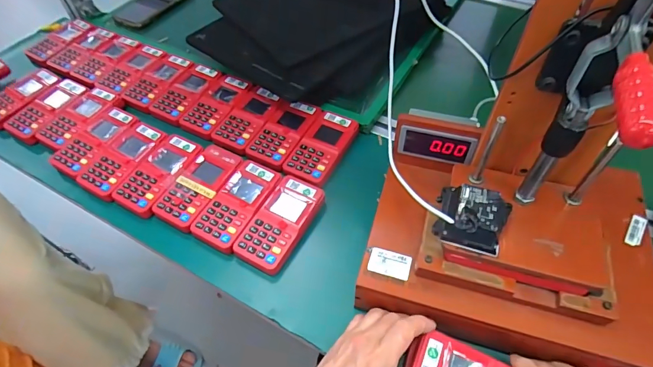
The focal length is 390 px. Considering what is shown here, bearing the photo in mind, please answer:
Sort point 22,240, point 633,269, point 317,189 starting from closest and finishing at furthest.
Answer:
1. point 633,269
2. point 317,189
3. point 22,240

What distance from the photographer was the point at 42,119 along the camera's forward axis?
583mm

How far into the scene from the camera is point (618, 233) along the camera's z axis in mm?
392

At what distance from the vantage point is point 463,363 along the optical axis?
343 mm

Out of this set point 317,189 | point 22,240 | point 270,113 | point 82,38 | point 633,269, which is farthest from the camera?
point 82,38

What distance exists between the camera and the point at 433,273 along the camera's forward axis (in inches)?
14.05

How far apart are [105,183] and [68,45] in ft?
1.171

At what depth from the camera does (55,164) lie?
1.742ft

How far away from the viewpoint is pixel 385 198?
42.7cm

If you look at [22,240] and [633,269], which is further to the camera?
[22,240]

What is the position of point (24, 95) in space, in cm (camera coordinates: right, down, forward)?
(-47.6, -13.8, 61.1)

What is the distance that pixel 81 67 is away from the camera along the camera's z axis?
663mm

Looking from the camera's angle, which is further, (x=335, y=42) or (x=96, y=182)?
(x=335, y=42)

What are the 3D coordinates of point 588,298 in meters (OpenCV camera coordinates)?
(0.225, 0.098, 0.333)

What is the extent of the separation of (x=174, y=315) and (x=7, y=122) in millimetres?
864

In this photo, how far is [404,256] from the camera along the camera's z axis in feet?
1.271

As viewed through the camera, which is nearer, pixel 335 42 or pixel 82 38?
pixel 335 42

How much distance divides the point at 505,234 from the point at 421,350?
0.426ft

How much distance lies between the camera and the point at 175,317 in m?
1.268

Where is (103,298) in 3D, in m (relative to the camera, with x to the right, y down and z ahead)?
(-0.461, 0.237, 0.800)

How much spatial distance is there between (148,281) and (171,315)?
138 millimetres

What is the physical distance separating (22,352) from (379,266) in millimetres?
729

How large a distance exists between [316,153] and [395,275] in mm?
219
